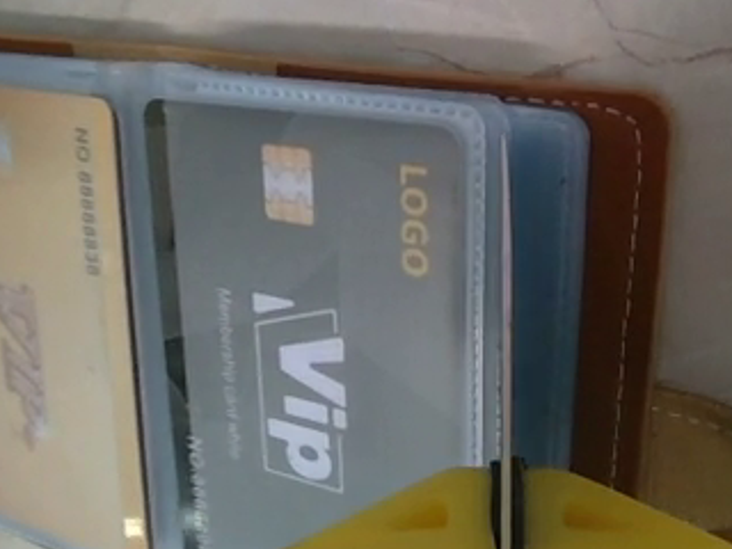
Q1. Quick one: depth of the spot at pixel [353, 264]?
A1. It's roughly 5.1 inches from the lens.

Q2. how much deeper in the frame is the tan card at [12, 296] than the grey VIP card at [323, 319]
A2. About 1.4 inches further away.

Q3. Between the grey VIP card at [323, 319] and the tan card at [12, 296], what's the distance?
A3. Around 2.6 inches, point to point.

